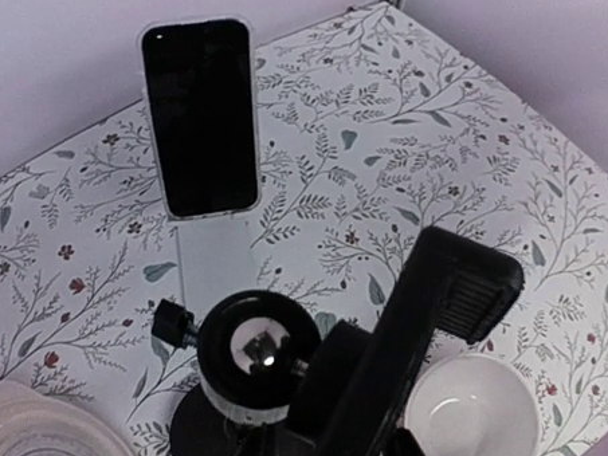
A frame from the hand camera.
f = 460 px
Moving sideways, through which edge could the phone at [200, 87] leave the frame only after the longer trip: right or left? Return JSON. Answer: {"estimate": "right"}
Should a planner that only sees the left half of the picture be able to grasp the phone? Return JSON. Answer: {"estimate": "yes"}
